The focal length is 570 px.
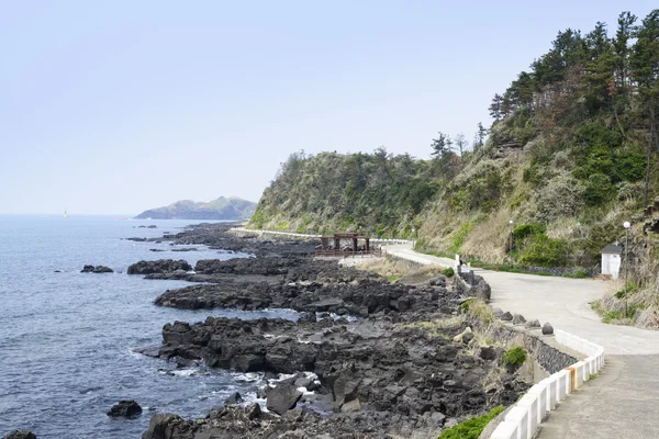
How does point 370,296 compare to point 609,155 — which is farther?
point 609,155

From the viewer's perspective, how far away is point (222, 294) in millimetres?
47406

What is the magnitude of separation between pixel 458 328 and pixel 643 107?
3185 centimetres

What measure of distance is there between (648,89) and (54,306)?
172 feet

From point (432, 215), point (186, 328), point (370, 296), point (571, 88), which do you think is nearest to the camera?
point (186, 328)

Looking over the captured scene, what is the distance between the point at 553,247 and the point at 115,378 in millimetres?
31828

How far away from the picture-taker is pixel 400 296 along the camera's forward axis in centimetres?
3903

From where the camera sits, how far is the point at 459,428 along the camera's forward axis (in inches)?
472

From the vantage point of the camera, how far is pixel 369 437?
616 inches

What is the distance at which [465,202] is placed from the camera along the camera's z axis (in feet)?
202

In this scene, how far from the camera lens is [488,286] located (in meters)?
30.6

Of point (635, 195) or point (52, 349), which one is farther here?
point (635, 195)

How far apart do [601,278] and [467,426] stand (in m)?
29.7

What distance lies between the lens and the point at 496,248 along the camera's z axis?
4897cm

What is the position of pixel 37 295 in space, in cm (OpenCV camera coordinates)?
(-2845, 745, 5550)

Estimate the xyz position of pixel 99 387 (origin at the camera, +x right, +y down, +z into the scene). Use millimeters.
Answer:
(-10119, 7414, 25016)

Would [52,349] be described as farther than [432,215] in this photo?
No

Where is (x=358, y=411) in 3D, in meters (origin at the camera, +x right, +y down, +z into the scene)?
(0.97, 6.39, 18.95)

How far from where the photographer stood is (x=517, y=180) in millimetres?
54969

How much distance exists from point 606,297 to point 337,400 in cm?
1392

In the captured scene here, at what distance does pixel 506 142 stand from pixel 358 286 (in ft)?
89.2

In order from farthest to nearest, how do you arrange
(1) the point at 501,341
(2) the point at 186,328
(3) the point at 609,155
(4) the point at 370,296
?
(3) the point at 609,155 → (4) the point at 370,296 → (2) the point at 186,328 → (1) the point at 501,341

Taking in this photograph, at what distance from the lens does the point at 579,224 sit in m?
43.5
